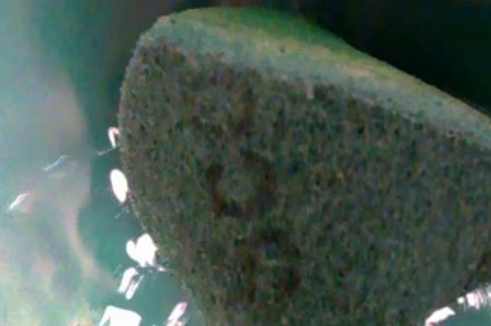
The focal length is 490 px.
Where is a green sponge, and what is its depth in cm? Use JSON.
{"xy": [307, 206], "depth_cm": 5.9}
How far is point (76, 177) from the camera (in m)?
0.092
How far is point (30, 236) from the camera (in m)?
0.098
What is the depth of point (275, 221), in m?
0.060
